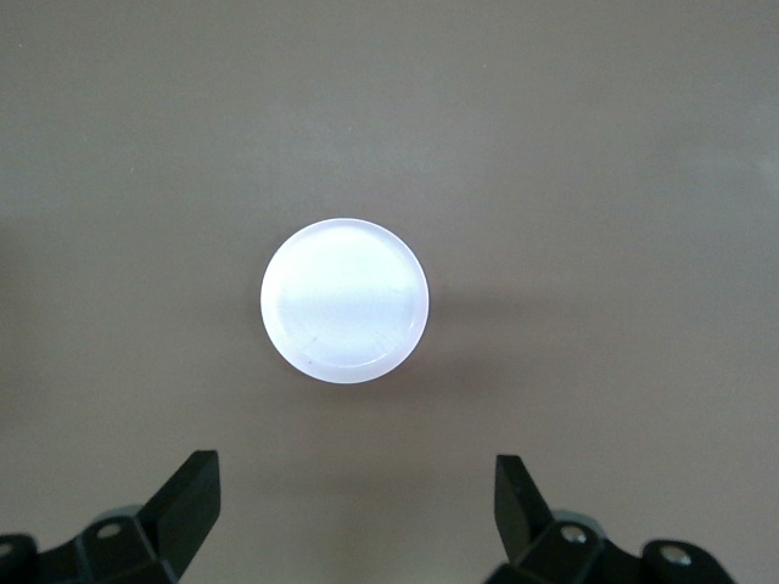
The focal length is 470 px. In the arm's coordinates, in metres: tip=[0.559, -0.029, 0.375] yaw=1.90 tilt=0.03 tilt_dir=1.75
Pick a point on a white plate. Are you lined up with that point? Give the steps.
White plate: at (346, 302)
Spot straight below the gripper: (371, 307)
Gap right in the image ≈ -0.028 m
Gap up in the image ≈ 0.007 m
Image right, in the arm's axes = (cos(yaw), sin(yaw)) = (cos(1.90), sin(1.90)) = (-0.323, 0.946)
Image up, in the arm's axes = (-sin(yaw), cos(yaw)) = (-0.946, -0.323)
Move = gap right × image right + gap up × image up = -0.028 × (-0.323, 0.946) + 0.007 × (-0.946, -0.323) = (0.002, -0.029) m
Target = tip + move = (0.559, -0.029) + (0.002, -0.029) = (0.561, -0.058) m
Length of the move = √(0.002² + (-0.029)²) = 0.029 m
Lined up (within 0.02 m)? 0.029 ≥ 0.02, so no
